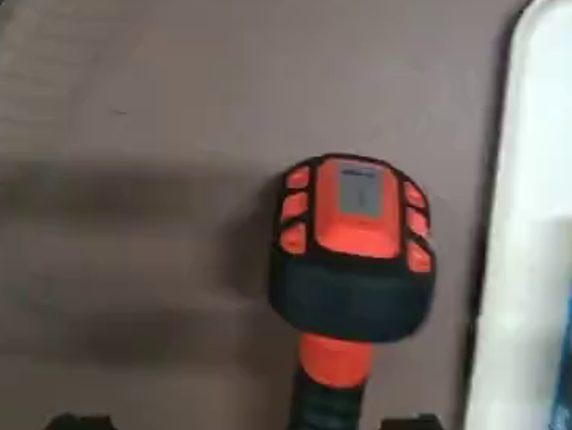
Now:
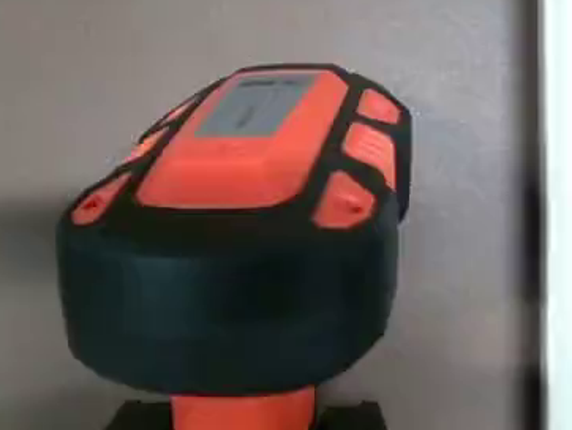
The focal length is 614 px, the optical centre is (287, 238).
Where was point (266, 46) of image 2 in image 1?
[335, 137]
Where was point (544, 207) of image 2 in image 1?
[487, 256]
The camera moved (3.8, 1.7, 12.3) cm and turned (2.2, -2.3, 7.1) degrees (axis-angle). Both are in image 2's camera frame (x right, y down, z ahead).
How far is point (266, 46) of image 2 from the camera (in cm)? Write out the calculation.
Same point in image 1: (335, 137)
Lens distortion: small
Corrected for the turn = (335, 137) rotated by (-2.2, 2.3, -7.1) degrees = (348, 154)
Parallax in y = 154 - 46 = 108 px
Pixels from centre = 154 - 238 = -84 px
Depth = (focal length * move down - pixels from centre * move ahead) / parallax = (614 * 1.7 - (-84) * 12.3) / 108 = (1043.8 - (-1033.2)) / 108 = 2077 / 108 = 19.2 cm
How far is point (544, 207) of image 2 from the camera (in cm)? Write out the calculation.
Same point in image 1: (487, 256)
Lens distortion: small
Corrected for the turn = (487, 256) rotated by (-2.2, 2.3, -7.1) degrees = (517, 253)
Parallax in y = 253 - 207 = 46 px
Pixels from centre = 253 - 238 = 15 px
Depth = (focal length * move down - pixels from centre * move ahead) / parallax = (614 * 1.7 - 15 * 12.3) / 46 = (1043.8 - 184.5) / 46 = 859.3 / 46 = 18.7 cm
